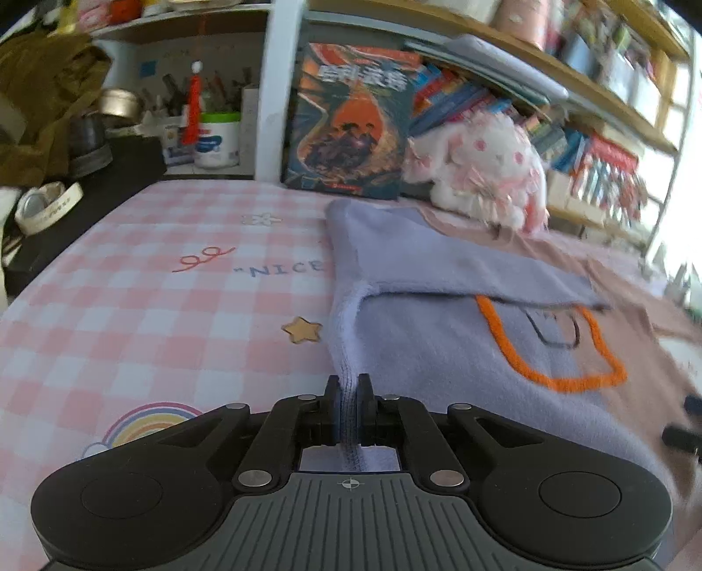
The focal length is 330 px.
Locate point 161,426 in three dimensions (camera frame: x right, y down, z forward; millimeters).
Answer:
(-95, 61, 134)

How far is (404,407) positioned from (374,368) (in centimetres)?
8.3

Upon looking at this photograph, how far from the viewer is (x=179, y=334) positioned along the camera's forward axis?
188 millimetres

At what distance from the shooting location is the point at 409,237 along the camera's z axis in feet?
1.03

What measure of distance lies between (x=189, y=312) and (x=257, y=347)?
59 mm

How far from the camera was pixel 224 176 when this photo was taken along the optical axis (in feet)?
1.59

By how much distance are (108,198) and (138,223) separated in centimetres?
8.1

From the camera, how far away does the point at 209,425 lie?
8.1cm

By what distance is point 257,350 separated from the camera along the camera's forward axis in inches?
7.47

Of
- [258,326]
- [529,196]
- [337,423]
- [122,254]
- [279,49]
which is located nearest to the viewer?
[337,423]

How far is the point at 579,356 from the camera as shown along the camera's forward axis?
21.7cm

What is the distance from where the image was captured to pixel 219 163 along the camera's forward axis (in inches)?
19.53

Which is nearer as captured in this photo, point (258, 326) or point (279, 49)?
point (258, 326)

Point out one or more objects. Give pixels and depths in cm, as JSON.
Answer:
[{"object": "table", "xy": [145, 316], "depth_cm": 19.4}, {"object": "pink checked tablecloth", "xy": [281, 269], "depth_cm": 26.9}]

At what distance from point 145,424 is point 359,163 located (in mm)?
407

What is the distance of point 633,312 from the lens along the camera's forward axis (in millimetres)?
295

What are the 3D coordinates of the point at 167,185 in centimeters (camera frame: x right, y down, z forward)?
(-28.0, -17.7, 41.8)

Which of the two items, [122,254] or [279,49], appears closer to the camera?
[122,254]
